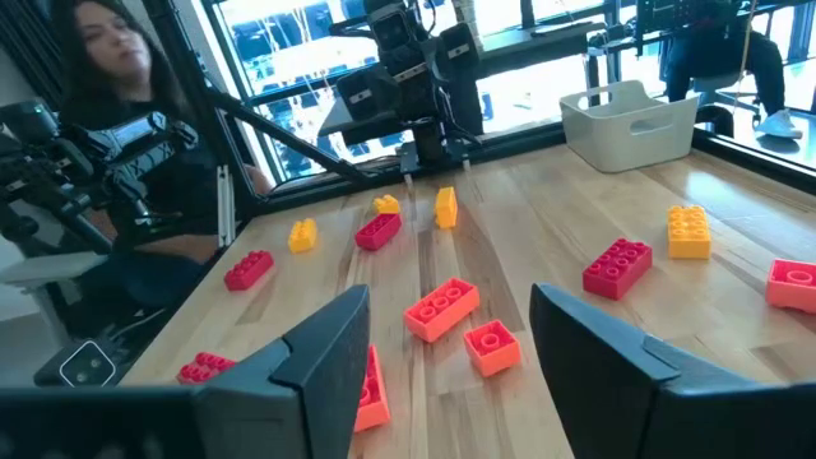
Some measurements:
[request] Straight-line distance, gripper fingertips to the yellow-orange block located at (690, 236)? In m, please.
[reply] 0.354 meters.
[request] What vertical jog, in the end effector's frame, puts the fingertips in line with the orange block located at (443, 307)? In m, please.
[reply] 0.134 meters down.
[request] Estimate how much forward motion is left before the fingertips draw level with the orange block located at (443, 307). In m, please.
[reply] 0.218 meters.
[request] For the next grasp on the red block located at (621, 265), shift left or shift right?
[reply] Right.
